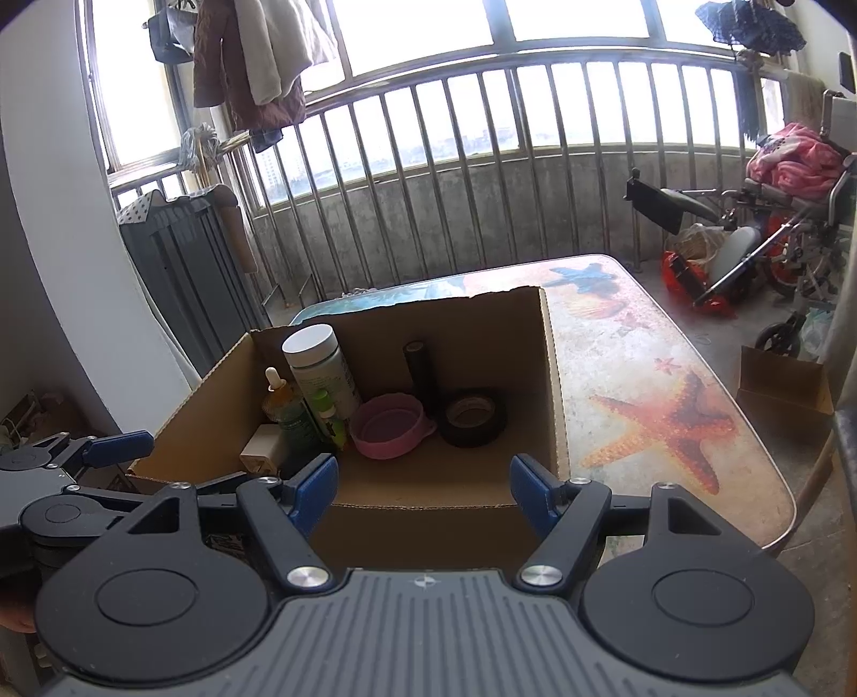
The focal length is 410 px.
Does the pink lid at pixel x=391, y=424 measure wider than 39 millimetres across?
yes
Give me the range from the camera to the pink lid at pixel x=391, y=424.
Depth: 41.8 centimetres.
